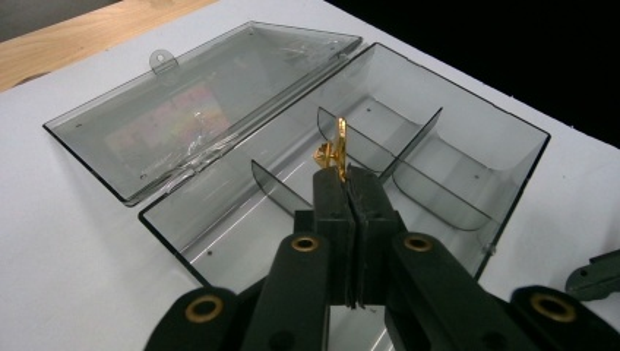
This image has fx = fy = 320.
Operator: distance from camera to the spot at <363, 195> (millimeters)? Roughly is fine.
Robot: ~89 mm.
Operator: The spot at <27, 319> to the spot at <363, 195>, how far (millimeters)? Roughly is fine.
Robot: ~165 mm.
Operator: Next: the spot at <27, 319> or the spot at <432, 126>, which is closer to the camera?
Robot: The spot at <27, 319>.
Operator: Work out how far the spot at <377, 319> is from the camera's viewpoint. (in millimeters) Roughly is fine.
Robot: ~156 mm.
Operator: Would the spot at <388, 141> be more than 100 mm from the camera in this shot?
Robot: Yes.
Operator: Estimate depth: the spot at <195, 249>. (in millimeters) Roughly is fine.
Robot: ~167 mm.
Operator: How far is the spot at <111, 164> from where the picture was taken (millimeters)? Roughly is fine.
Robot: ~161 mm.
